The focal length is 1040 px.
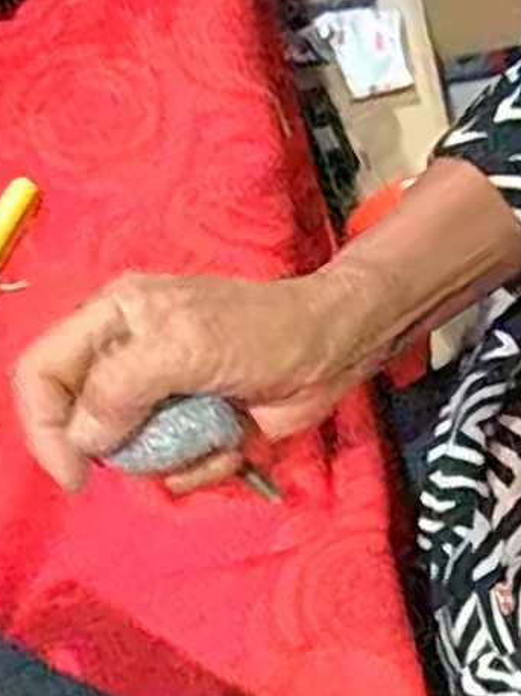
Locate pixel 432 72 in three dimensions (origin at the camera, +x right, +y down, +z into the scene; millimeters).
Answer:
(157, -251, 950)

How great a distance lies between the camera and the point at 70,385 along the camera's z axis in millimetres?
350

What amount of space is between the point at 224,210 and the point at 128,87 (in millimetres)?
109

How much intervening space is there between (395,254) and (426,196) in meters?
0.033

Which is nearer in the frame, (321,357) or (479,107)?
(321,357)

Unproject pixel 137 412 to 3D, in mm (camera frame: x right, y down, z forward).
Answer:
(-39, 21, 338)

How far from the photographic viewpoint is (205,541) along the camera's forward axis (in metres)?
0.430

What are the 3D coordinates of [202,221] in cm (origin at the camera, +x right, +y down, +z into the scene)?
(-2.8, -6.2, 52.0)

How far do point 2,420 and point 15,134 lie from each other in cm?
17.3

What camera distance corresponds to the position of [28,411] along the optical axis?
0.347 metres

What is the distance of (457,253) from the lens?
0.389m

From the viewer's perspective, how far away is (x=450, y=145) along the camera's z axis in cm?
41.0

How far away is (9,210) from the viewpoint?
0.531 m

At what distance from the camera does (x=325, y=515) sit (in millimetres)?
429

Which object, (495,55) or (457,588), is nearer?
(457,588)

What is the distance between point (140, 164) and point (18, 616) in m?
0.240

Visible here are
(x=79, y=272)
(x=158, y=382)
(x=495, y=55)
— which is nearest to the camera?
(x=158, y=382)

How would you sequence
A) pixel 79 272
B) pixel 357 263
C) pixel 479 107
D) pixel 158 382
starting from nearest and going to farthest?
pixel 158 382 < pixel 357 263 < pixel 479 107 < pixel 79 272

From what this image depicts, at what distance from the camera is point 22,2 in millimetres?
612

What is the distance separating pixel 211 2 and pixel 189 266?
188 mm

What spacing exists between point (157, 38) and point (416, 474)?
11.09 inches

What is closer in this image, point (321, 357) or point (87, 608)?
point (321, 357)

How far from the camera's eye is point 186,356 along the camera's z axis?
1.081 feet
